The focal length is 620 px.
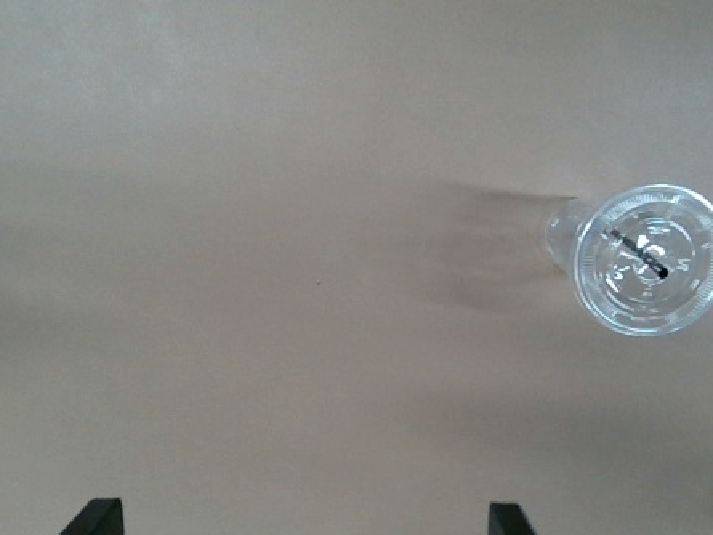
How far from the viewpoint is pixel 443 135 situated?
520 millimetres

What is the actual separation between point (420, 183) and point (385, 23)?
0.430ft

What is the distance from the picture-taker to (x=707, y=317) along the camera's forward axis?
54.4 centimetres

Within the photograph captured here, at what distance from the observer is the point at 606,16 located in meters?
0.501

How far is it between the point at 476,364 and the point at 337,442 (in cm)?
14.8

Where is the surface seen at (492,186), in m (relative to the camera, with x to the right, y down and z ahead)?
(0.115, -0.068, 0.527)

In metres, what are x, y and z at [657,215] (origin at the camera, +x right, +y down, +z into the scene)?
(0.191, -0.033, 0.394)

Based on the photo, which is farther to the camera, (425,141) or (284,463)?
(284,463)

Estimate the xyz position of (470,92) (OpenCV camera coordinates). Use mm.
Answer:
(93, -143, 514)

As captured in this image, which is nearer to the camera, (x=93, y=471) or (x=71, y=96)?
(x=71, y=96)

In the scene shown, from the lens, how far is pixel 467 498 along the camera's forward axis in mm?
580

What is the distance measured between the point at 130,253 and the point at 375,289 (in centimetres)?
21.7

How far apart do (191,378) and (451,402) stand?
9.37 inches

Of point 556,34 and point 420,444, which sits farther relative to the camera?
point 420,444

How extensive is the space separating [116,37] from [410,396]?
1.298ft

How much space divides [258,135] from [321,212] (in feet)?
0.270

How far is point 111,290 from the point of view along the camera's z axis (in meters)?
0.548

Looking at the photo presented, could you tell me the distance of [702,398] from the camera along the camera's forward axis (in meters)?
0.558

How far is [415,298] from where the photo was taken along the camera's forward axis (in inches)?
21.48

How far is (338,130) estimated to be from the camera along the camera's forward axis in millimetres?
520

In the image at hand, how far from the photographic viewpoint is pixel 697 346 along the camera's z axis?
549 mm
